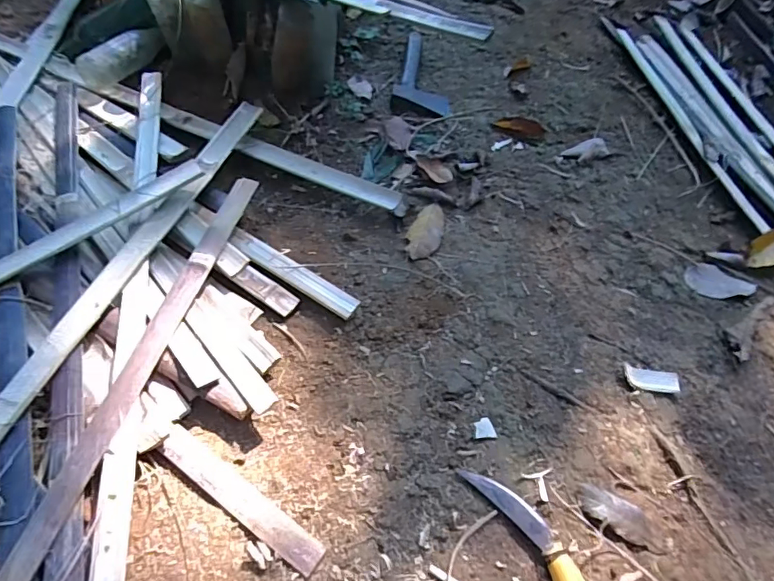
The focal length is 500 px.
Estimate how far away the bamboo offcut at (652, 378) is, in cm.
66.7
